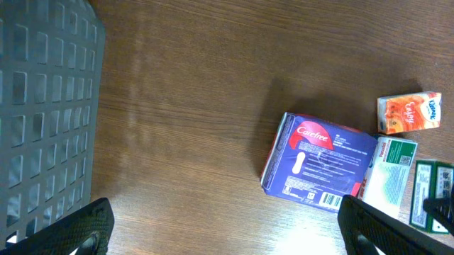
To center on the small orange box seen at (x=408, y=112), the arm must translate right.
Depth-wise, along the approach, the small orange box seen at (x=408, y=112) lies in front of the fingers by 231 mm.
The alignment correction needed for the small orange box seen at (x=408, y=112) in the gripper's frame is 258 mm right and 51 mm down.
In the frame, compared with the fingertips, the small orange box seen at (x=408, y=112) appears higher.
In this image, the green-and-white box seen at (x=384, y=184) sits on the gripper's right.
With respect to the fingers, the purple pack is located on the right.
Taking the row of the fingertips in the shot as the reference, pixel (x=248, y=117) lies above it.
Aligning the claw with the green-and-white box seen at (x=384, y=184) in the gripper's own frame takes 236 mm right and 156 mm down.
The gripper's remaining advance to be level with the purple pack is 188 mm.
